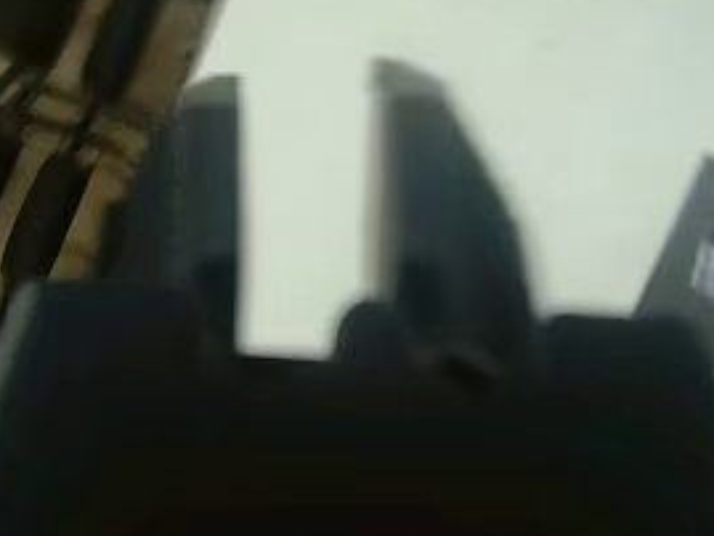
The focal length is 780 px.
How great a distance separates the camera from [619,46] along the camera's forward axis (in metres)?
0.30

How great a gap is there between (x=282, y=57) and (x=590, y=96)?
0.29 m

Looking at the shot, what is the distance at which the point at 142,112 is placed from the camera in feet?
9.00

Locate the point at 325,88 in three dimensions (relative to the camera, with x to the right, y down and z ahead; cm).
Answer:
(-2.0, -11.1, 47.8)

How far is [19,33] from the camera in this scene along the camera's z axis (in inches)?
99.63

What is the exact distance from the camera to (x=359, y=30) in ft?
1.51

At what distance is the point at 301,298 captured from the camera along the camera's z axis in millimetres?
428

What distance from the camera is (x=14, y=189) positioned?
262.2 centimetres

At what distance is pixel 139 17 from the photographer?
102.63 inches

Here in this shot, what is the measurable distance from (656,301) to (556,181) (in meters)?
0.09

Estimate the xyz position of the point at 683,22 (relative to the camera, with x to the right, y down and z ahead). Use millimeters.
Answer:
(115, -87, 275)

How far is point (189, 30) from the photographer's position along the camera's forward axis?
2.73 meters

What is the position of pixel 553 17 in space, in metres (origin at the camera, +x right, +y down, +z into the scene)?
(0.084, -0.107, 0.329)

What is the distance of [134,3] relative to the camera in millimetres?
2582

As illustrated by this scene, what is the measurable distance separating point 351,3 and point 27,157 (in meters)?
2.46

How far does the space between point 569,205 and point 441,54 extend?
129 millimetres
